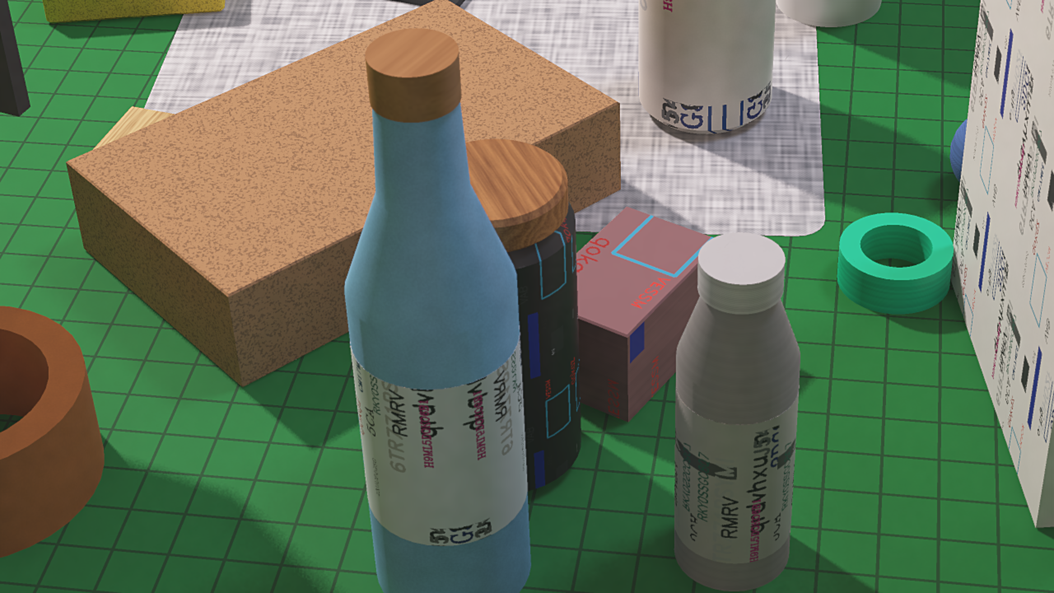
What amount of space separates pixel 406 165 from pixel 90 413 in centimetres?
23.1

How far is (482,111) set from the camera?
3.162 feet

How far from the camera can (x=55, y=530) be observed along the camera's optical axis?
82.6 cm

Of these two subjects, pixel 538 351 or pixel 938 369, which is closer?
pixel 538 351

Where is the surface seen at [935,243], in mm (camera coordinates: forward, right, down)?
(924, 182, -24)

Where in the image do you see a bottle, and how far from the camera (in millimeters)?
(436, 342), 697 millimeters

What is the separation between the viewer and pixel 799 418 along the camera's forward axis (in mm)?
864

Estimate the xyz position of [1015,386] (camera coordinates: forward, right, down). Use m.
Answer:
(0.826, 0.195, 0.036)

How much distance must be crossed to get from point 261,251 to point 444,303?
211 mm

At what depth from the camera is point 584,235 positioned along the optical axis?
38.19 inches

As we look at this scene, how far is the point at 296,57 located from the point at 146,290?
218 mm

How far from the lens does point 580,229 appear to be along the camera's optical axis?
97.4 centimetres

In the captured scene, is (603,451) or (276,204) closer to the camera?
(603,451)

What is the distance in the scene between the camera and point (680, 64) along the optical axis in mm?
1005

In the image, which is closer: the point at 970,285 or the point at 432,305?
the point at 432,305

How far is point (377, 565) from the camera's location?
79.1 centimetres

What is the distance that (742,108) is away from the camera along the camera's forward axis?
1.021m

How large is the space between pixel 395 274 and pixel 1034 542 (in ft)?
0.931
